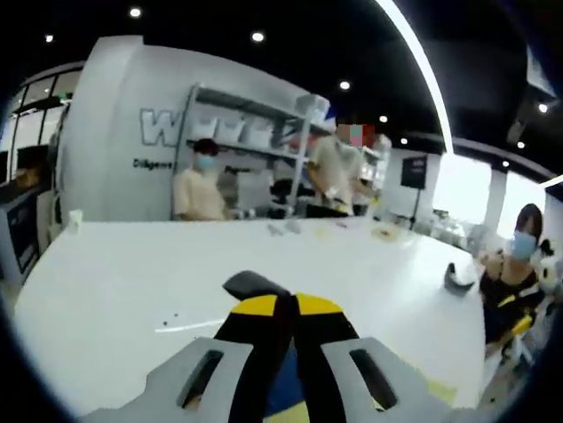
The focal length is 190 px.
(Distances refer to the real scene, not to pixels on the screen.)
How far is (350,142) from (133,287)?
164.7 cm

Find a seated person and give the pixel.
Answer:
(517,273)

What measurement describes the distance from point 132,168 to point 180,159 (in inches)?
32.04

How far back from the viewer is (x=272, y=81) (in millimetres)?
2560

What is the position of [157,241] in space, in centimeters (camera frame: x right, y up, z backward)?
(-45.1, -10.8, -57.5)

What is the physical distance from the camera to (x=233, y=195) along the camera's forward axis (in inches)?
80.97

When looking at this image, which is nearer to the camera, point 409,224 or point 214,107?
point 409,224

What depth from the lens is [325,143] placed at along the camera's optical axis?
150.1cm

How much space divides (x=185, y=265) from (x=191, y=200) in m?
0.933

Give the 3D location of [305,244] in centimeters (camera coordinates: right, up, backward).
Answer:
(10.4, -14.8, -82.7)

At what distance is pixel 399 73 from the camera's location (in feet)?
6.715

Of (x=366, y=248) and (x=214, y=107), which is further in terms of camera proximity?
(x=214, y=107)

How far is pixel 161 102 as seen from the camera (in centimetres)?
173.6

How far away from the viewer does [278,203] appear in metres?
2.365

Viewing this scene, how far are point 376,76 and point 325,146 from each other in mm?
2456

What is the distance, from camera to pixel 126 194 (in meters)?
1.765

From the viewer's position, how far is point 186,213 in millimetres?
1273

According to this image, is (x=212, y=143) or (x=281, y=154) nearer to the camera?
(x=212, y=143)
